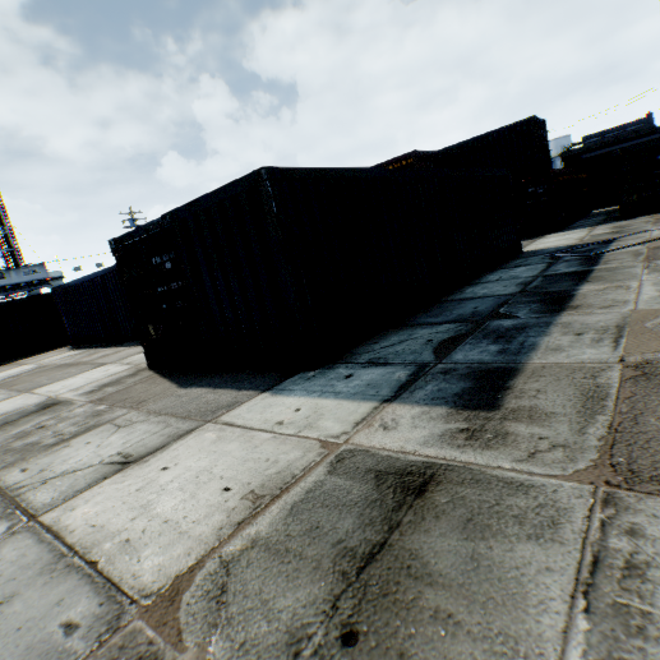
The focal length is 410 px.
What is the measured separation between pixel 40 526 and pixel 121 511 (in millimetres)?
747

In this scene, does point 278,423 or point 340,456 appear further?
point 278,423

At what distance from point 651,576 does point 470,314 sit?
19.0ft

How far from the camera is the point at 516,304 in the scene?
731 centimetres

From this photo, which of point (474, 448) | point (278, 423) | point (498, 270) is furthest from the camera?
point (498, 270)

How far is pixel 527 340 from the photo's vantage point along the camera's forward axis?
17.3 feet

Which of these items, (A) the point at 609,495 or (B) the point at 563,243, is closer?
(A) the point at 609,495

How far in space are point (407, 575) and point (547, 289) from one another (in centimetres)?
725

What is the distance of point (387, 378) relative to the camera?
5088 mm

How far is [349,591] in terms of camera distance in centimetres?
212

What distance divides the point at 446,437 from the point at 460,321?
4.04 metres

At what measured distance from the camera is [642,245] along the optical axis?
10288mm

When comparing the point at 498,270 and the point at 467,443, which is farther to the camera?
the point at 498,270

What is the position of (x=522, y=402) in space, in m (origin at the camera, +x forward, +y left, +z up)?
(3.66, -1.71, -0.65)

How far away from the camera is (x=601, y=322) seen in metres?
5.29

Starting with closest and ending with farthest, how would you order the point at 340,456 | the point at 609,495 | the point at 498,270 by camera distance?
the point at 609,495 → the point at 340,456 → the point at 498,270

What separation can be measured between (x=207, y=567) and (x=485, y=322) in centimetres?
545

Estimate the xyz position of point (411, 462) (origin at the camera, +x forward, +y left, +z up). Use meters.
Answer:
(3.14, -0.62, -1.01)

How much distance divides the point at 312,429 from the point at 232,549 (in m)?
1.61

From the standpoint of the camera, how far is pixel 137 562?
2.73 m

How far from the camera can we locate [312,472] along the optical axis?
3.32 m

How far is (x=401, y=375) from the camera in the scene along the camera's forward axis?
16.6 ft

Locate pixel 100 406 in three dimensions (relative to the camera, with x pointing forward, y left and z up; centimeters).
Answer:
(705, 397, -132)
